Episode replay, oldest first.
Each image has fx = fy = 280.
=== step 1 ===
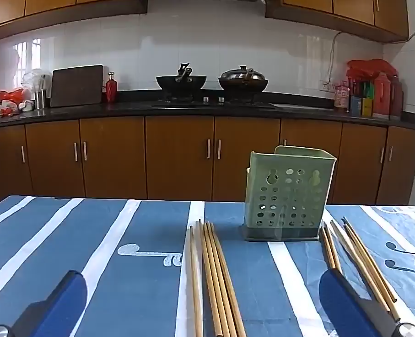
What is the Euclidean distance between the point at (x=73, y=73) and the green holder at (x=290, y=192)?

About 6.5ft.

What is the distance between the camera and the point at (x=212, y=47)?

6.4ft or so.

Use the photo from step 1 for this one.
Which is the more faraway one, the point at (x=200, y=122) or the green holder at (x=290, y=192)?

the point at (x=200, y=122)

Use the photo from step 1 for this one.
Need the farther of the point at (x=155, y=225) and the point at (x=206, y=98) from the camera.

The point at (x=206, y=98).

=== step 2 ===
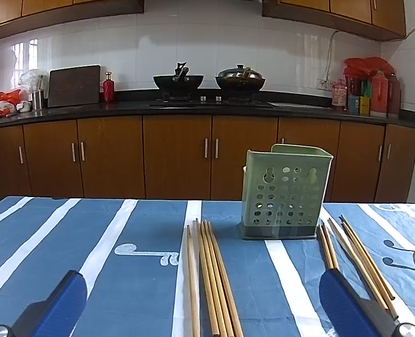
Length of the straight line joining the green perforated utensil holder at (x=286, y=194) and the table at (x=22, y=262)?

It's about 1.4ft.

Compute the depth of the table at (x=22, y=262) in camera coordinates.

The camera is 1.1ft from the table at (x=22, y=262).

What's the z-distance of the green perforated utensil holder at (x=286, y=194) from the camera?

About 1.4ft.

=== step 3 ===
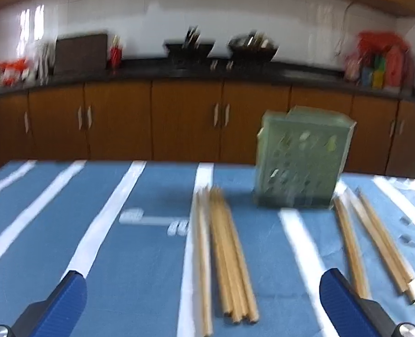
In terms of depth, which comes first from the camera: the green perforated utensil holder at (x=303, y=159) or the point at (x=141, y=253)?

The point at (x=141, y=253) is closer.

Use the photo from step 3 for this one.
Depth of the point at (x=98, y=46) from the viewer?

Looks like 5.8ft.

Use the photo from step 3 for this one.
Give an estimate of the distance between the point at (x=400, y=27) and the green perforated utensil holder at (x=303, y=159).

About 7.8ft.

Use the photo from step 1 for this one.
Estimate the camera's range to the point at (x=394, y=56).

Looks like 6.1ft.

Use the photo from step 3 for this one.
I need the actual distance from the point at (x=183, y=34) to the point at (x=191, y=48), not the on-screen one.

I'd say 1.4ft.

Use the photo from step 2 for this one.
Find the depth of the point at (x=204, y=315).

About 0.9ft from the camera.

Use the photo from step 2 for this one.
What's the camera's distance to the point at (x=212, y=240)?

The camera is 1.4ft from the point at (x=212, y=240).

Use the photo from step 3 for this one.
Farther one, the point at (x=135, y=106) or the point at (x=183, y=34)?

Looks like the point at (x=183, y=34).

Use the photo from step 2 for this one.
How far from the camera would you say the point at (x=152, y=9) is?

The point at (x=152, y=9) sits about 6.0ft away.

